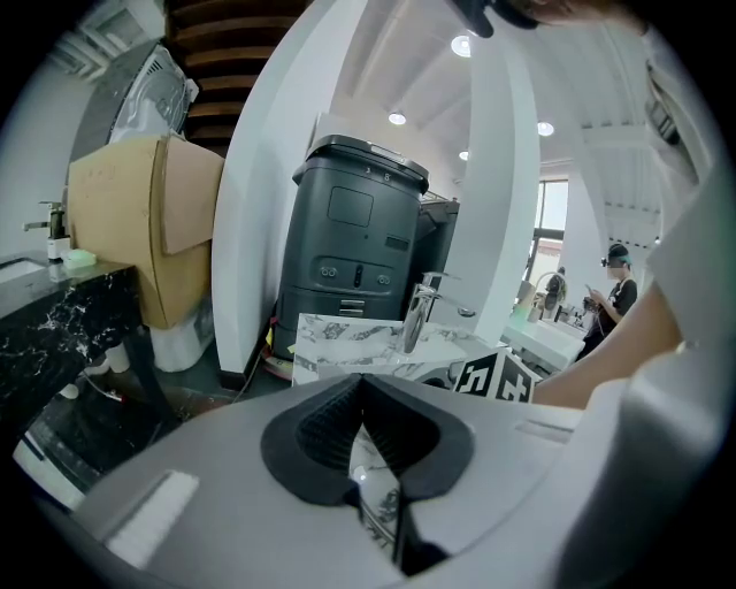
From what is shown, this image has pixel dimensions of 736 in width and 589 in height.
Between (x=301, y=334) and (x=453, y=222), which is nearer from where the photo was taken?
(x=301, y=334)

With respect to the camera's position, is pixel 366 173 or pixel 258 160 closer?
pixel 258 160

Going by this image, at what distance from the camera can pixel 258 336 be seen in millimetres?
788

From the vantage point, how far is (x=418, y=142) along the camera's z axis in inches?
165.52

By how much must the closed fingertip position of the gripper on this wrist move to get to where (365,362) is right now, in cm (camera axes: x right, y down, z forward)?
(-0.4, 7.5, 18.8)

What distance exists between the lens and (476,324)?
0.52 metres

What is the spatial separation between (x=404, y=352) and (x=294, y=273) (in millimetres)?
484

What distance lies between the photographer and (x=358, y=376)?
0.333 feet

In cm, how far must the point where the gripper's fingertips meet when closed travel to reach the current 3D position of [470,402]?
6.3

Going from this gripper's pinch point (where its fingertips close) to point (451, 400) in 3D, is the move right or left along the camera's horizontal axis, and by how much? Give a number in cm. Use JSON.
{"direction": "right", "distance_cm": 3.0}

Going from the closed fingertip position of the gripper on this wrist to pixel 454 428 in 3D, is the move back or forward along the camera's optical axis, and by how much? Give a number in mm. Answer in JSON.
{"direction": "back", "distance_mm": 63}

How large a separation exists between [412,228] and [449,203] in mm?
394

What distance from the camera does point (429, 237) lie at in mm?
987

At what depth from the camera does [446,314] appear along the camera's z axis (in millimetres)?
660

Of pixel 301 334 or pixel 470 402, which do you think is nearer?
pixel 470 402

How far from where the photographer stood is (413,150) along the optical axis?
14.181 ft

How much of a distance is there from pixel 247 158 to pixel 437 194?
634.6 cm

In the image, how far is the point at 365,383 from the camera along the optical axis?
0.10 m

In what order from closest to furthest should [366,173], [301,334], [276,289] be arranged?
[301,334], [366,173], [276,289]

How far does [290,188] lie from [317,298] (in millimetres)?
863

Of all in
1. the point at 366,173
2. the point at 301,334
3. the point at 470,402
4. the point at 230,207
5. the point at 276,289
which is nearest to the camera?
the point at 470,402

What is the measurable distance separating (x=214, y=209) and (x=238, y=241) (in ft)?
0.43

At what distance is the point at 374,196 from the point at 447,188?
610.3 cm

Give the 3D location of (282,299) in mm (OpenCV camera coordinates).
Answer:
(-327, 32, 667)

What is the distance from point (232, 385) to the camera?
579 mm

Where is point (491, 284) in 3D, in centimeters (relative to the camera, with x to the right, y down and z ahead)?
(41.0, -2.3, 47.9)

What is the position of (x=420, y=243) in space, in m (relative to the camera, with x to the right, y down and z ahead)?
(0.364, -0.309, 1.049)
